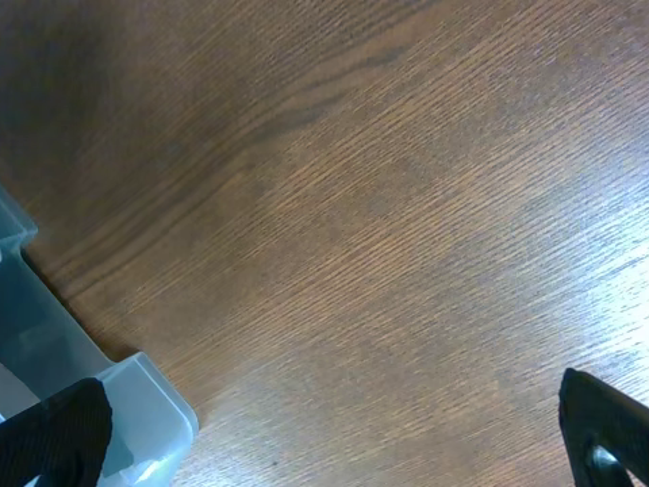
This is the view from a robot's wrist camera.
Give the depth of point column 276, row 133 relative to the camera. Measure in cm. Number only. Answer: 24
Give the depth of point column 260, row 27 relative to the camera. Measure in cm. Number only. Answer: 23
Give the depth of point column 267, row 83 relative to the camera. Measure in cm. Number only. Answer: 24
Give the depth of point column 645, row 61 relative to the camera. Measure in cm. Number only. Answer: 21
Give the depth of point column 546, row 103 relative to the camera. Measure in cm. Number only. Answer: 22
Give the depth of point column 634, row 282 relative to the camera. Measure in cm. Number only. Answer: 22
